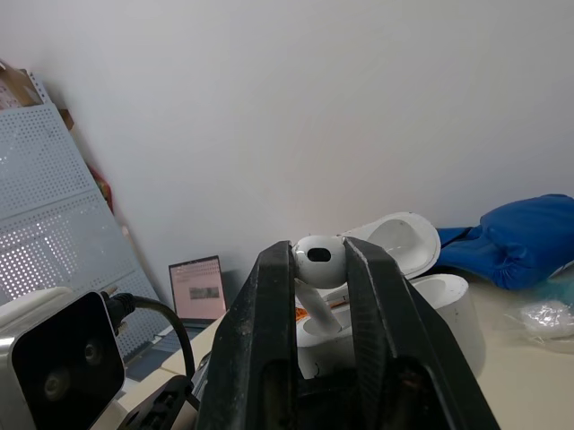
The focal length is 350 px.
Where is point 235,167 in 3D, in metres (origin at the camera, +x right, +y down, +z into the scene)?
(-0.132, -0.121, 0.902)

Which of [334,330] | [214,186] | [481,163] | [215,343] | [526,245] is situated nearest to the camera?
[215,343]

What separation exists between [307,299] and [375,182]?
61.7 centimetres

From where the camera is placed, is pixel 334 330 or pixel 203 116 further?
pixel 203 116

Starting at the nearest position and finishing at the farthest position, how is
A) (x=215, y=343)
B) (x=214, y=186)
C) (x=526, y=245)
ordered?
(x=215, y=343) → (x=526, y=245) → (x=214, y=186)

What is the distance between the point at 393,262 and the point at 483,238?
0.52 metres

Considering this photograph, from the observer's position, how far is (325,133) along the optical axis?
71.8cm

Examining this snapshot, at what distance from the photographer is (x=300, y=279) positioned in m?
0.10

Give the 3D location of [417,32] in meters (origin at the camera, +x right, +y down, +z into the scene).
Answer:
(0.208, -0.289, 0.552)

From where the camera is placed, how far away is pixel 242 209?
3.089ft

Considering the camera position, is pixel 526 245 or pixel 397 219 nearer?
pixel 397 219

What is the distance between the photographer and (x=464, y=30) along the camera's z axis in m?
0.51

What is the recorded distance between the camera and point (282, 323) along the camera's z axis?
0.208ft

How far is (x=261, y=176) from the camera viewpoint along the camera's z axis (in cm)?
86.0

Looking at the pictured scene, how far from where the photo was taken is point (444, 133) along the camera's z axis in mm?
580

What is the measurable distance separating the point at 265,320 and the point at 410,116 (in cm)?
61.2

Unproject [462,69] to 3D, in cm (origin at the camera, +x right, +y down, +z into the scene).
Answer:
(26.9, -22.2, 53.2)

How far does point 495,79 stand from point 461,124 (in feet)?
0.26

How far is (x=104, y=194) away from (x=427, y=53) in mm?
1292

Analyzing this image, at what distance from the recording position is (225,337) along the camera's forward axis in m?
0.06

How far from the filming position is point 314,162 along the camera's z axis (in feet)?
2.48

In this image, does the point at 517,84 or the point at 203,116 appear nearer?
the point at 517,84

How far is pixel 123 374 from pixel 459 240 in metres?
0.54
